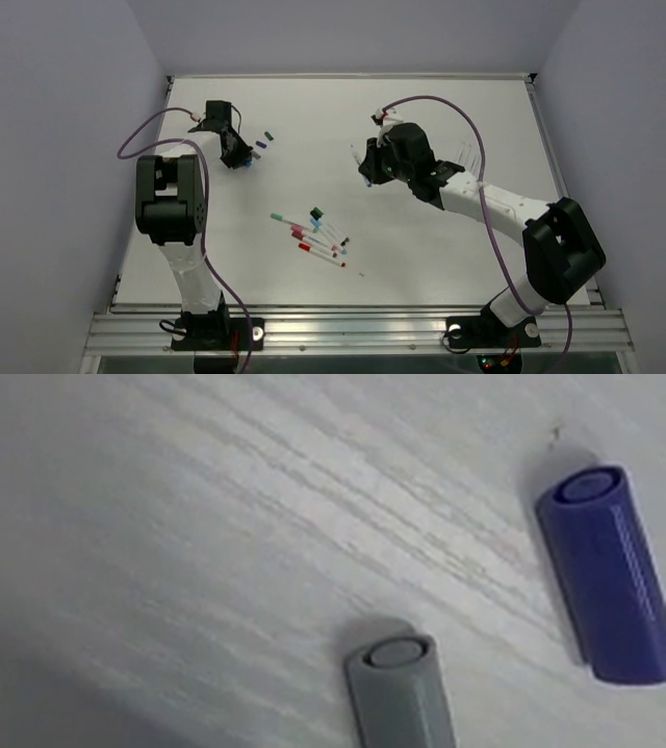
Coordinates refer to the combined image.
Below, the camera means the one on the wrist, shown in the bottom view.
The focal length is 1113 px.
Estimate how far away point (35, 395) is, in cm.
12.2
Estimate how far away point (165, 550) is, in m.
0.134
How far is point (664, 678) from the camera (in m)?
0.155
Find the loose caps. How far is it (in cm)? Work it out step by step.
Position in the image: (608, 571)
Endpoints: (574, 473), (638, 685)
Size in the image = √((638 - 574)² + (685 - 473)²) = 221 px
True size ≈ 3.1 cm
Depth = focal length · true size / size in the image = 1113 · 3.1 / 221 = 15.6 cm
